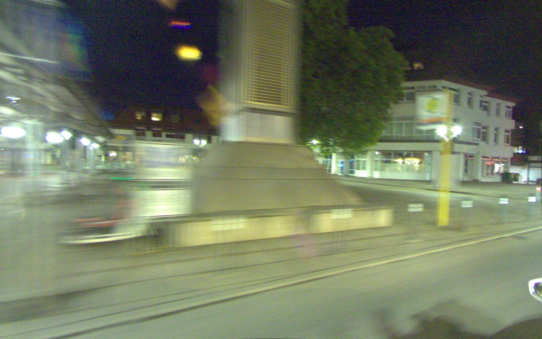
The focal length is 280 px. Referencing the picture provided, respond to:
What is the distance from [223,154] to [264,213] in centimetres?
175

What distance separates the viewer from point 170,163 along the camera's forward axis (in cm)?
460

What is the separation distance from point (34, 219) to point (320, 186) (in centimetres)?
651

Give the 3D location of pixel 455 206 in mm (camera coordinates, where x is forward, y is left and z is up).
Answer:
(10576, -6943, -1271)

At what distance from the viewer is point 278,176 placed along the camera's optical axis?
22.0 ft

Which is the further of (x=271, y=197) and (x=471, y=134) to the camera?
(x=471, y=134)

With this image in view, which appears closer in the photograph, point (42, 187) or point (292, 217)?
point (292, 217)

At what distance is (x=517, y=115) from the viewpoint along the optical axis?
4846 cm

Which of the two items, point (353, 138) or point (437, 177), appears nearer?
point (437, 177)

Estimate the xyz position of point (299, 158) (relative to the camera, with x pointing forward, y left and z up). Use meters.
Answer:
(7.32, -0.69, 0.33)

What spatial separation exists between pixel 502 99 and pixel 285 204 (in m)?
48.3

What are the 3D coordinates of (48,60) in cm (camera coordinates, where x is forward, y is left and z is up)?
(288, 233, 111)

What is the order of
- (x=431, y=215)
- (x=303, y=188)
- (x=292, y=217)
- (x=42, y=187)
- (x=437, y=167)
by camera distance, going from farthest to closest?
(x=42, y=187) > (x=431, y=215) > (x=437, y=167) > (x=303, y=188) > (x=292, y=217)

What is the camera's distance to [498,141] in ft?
132

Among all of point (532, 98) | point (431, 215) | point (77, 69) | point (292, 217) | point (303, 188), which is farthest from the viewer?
point (532, 98)

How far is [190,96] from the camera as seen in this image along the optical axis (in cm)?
472

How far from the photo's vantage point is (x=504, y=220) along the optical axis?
27.6ft

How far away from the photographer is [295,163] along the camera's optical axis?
283 inches

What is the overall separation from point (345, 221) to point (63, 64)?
5855 millimetres

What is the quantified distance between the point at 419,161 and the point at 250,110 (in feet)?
104

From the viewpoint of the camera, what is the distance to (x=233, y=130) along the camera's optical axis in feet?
25.5

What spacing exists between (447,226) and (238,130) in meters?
5.82

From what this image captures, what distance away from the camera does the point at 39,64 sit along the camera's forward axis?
113 inches
